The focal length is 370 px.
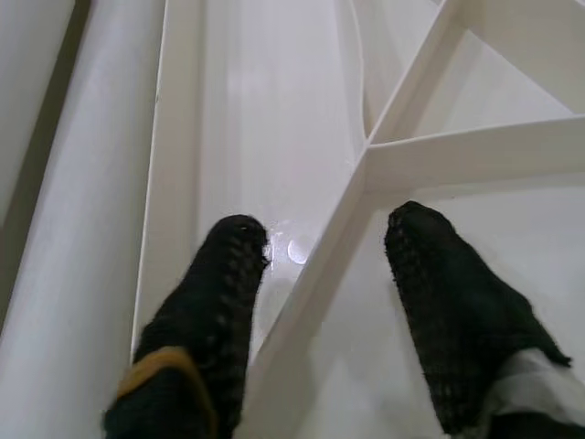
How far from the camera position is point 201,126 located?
0.631 feet

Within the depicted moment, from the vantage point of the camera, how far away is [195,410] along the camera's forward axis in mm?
64

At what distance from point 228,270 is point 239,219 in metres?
0.020

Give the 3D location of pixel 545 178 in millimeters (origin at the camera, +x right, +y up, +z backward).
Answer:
(83, 11, -121)

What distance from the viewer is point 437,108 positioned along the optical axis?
0.161 meters

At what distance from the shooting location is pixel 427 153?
123mm

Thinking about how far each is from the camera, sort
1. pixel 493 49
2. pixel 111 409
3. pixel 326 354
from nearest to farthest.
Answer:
pixel 111 409 < pixel 326 354 < pixel 493 49

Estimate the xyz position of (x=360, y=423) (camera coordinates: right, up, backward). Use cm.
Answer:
(2.0, -6.3, -11.1)

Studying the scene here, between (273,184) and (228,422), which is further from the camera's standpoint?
(273,184)

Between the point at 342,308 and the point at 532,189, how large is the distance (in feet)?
0.246

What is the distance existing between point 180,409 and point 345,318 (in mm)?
72

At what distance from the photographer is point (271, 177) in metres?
0.170

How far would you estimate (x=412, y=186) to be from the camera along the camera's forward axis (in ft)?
0.441

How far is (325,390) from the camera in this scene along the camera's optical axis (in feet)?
0.375

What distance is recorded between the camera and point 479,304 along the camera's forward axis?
0.061 m

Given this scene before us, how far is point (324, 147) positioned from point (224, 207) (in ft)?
0.173

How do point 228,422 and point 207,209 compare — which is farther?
point 207,209

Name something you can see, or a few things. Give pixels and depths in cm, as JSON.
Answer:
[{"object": "thin rib", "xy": [402, 151], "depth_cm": 12.4}]
